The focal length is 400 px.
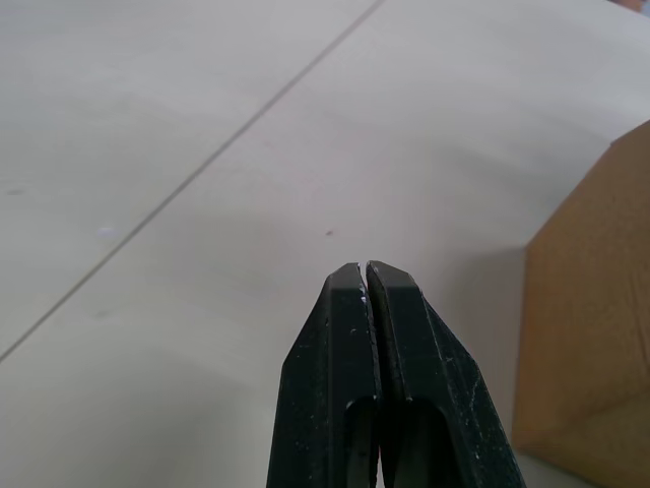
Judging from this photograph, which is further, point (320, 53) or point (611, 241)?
point (320, 53)

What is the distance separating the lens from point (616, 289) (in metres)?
0.11

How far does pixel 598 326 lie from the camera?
11.4 cm

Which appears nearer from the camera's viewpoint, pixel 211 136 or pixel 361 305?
pixel 361 305

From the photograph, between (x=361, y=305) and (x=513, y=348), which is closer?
(x=361, y=305)

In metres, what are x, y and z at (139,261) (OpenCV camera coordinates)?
(-0.071, 0.007, 0.152)

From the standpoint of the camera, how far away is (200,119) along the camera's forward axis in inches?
8.21

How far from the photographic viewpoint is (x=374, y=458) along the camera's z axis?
0.200ft

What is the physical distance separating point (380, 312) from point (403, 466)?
0.081ft

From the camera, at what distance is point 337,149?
21.1 centimetres

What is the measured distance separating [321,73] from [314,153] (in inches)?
2.96

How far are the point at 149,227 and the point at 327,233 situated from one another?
74 mm

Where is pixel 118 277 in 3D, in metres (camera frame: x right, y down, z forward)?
(-0.077, 0.012, 0.147)

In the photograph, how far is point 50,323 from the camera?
133 millimetres

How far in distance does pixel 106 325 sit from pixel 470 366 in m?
0.12

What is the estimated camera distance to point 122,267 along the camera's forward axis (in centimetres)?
14.9

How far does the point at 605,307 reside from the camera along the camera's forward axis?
0.12 m

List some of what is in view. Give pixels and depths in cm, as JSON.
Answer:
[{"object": "box", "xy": [593, 337], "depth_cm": 11.5}]
